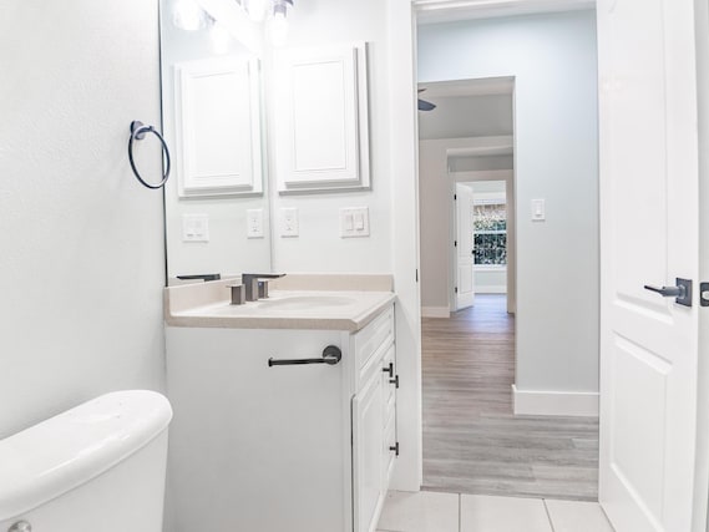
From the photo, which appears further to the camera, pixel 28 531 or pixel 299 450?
pixel 299 450

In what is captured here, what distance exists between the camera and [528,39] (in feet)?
8.54

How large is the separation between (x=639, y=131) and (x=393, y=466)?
1526mm

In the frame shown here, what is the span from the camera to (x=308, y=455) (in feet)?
4.08

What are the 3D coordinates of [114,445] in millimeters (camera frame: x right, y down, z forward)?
(-406, 304, 775)

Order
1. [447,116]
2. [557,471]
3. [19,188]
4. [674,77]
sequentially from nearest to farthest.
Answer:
[19,188] → [674,77] → [557,471] → [447,116]

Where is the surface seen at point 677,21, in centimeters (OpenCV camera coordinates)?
(85, -64, 115)

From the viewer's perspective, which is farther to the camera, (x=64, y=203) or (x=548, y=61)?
(x=548, y=61)

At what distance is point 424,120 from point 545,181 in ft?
11.4

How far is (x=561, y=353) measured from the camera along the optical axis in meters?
2.66

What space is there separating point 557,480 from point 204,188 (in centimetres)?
192

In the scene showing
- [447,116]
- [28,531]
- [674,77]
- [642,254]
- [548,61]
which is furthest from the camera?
[447,116]

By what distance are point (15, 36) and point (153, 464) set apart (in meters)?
0.87

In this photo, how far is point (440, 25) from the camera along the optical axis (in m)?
2.71

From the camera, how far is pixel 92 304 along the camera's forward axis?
3.55 ft

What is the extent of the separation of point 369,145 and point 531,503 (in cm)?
161

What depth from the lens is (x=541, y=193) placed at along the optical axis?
2.64m

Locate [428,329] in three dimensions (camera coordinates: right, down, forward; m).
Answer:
(0.88, 0.76, 5.36)

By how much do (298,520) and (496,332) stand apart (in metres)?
4.26

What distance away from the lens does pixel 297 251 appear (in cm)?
202

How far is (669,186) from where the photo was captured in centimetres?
122

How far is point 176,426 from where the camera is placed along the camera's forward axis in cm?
135

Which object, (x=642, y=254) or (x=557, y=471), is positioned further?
(x=557, y=471)
